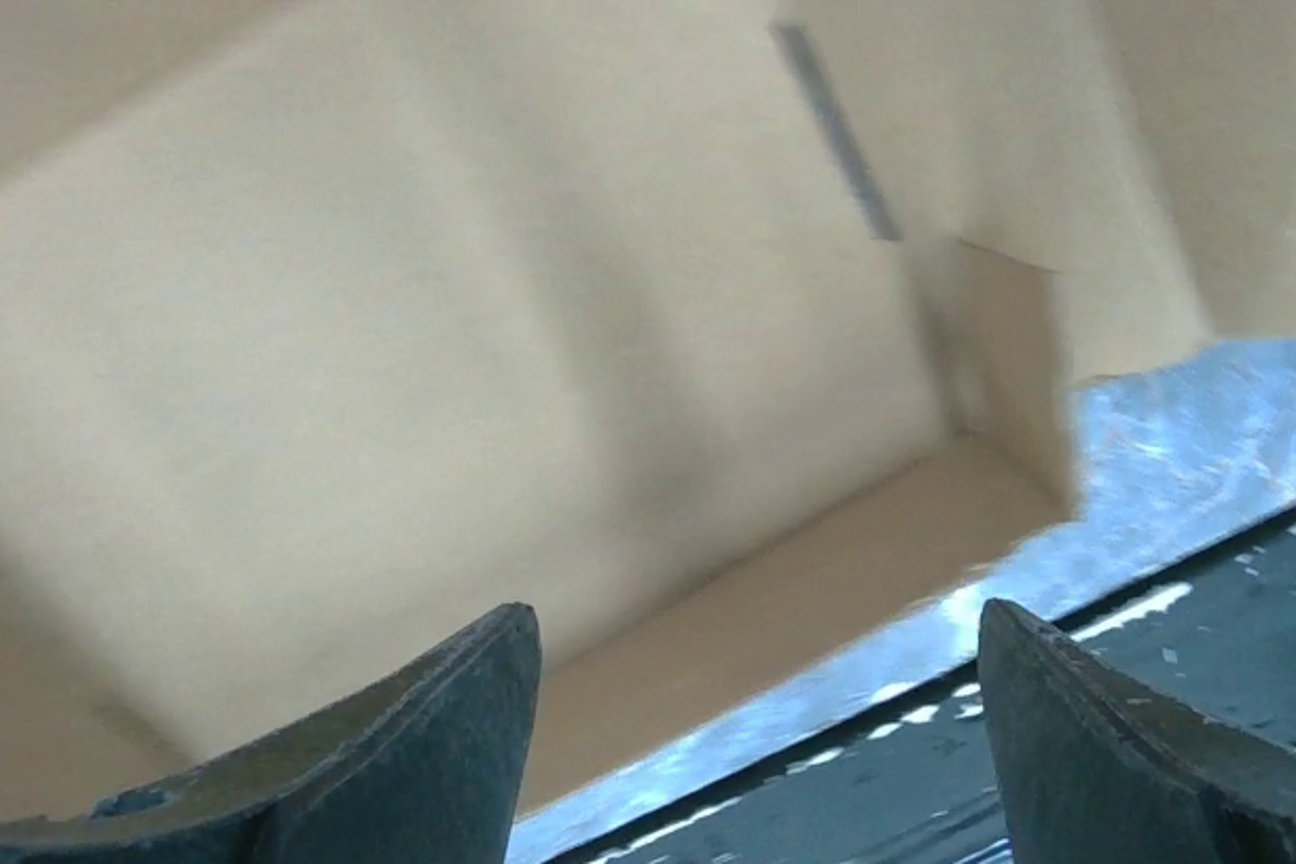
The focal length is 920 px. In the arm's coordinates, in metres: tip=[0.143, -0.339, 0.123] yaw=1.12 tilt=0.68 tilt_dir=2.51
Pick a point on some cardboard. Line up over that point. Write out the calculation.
Cardboard: at (392, 318)
Going straight down, the gripper lands at: (701, 491)
Error right in the picture: about -0.079 m
Error up in the picture: about 0.049 m
Picture right, in the arm's axes = (cos(yaw), sin(yaw)) = (cos(1.12), sin(1.12)) = (0.436, 0.900)
Picture up, in the arm's axes = (-sin(yaw), cos(yaw)) = (-0.900, 0.436)
Move = error right * picture right + error up * picture up = -0.079 * (0.436, 0.900) + 0.049 * (-0.900, 0.436) = (-0.079, -0.050) m
Goal = tip + move = (0.143, -0.339) + (-0.079, -0.050) = (0.064, -0.389) m
Length of the move = sqrt((-0.079)^2 + (-0.050)^2) = 0.093 m
Already lined up (within 0.02 m)? 0.093 >= 0.02, so no
